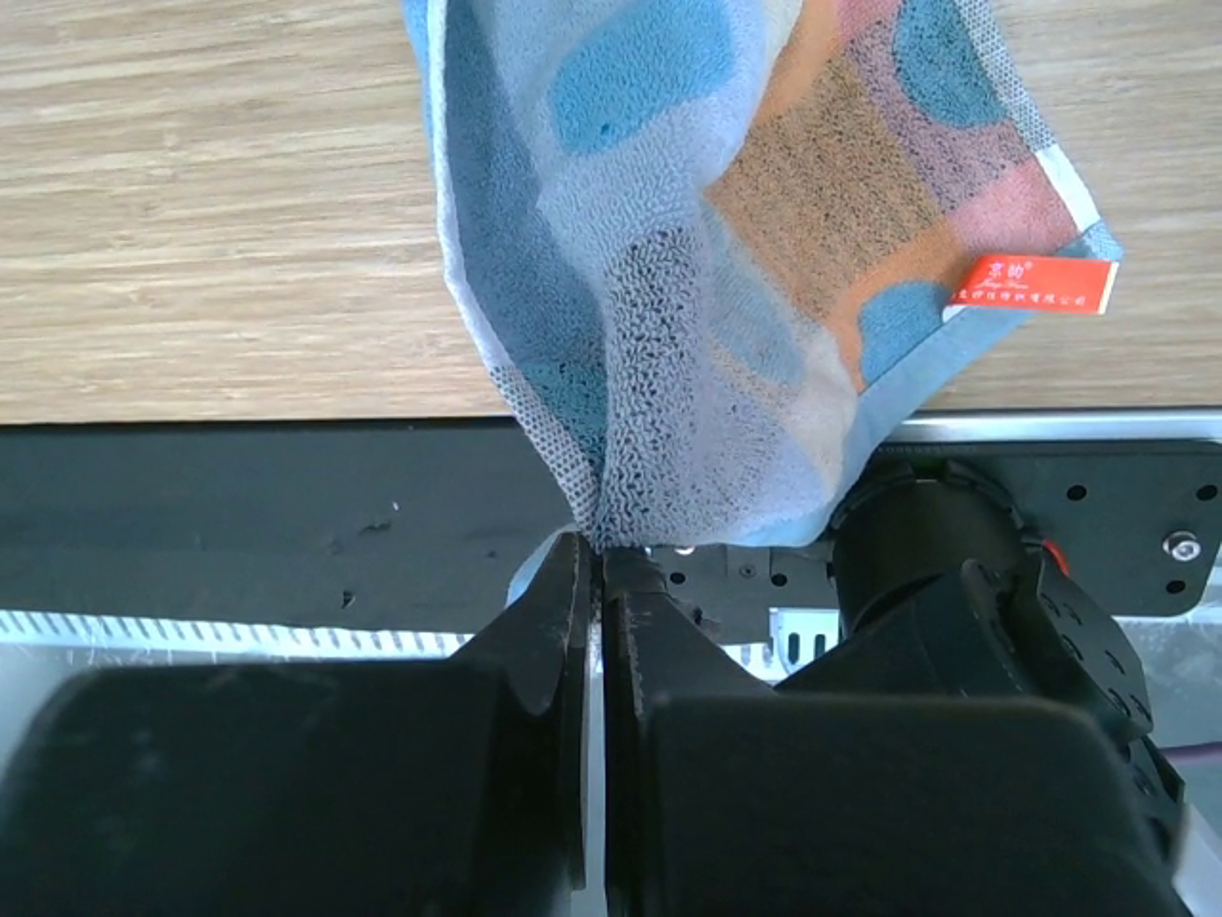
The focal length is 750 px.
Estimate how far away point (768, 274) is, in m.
0.22
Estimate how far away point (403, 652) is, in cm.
36.0
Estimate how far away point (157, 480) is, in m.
0.33
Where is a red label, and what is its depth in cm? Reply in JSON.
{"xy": [1003, 281], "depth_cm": 22.1}
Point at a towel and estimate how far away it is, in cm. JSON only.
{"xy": [652, 335], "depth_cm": 14.2}
